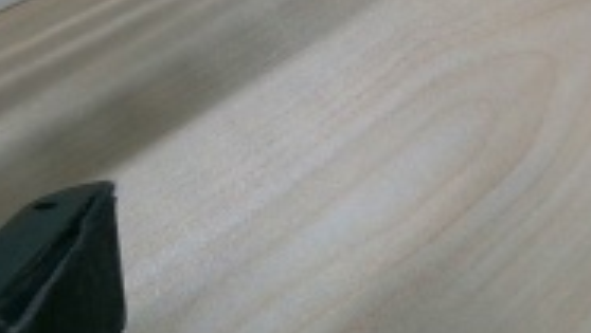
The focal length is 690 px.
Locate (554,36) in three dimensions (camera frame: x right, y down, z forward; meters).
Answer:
(0.061, -0.031, 0.160)

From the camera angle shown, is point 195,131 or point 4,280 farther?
point 195,131

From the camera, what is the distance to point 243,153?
0.134m

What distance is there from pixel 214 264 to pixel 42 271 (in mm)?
54

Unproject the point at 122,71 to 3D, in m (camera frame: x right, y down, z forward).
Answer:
(-0.034, -0.019, 0.140)

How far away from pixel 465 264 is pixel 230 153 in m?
0.049

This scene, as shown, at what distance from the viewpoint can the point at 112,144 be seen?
13.2cm

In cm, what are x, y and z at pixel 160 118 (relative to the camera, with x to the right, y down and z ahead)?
(-2.6, -0.9, 13.6)

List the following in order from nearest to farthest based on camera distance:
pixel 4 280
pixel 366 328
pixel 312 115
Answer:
pixel 4 280
pixel 366 328
pixel 312 115

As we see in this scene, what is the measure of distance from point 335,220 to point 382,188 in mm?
12

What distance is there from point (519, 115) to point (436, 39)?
2.5 centimetres

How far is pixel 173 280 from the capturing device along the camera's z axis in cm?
12.0

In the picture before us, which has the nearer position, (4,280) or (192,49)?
(4,280)

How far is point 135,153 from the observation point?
131mm

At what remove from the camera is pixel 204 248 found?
0.406 ft

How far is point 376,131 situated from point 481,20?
4.2cm

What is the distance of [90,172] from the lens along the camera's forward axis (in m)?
0.128

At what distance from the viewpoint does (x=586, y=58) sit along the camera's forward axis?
158 millimetres

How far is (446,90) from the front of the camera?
148 millimetres

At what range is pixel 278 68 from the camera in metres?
0.145

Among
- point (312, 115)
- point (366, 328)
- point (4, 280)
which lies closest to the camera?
point (4, 280)

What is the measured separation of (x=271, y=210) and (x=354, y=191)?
0.017m
